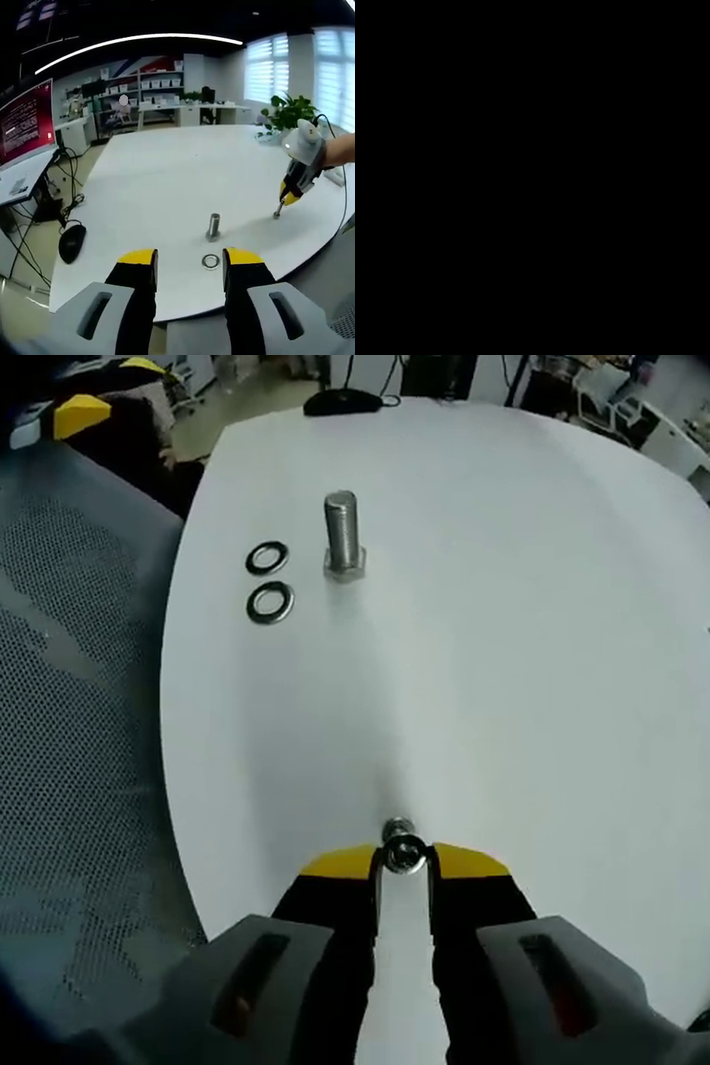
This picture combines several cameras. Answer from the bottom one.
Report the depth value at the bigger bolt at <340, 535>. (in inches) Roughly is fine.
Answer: roughly 7 inches
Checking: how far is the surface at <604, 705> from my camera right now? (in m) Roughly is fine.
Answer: roughly 0.18 meters
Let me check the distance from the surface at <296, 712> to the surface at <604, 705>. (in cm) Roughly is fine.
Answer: roughly 22 centimeters
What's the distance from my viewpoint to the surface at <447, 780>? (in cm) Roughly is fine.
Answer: roughly 18 centimeters
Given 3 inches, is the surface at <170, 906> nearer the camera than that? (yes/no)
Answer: no
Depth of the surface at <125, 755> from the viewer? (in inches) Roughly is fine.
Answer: roughly 7 inches
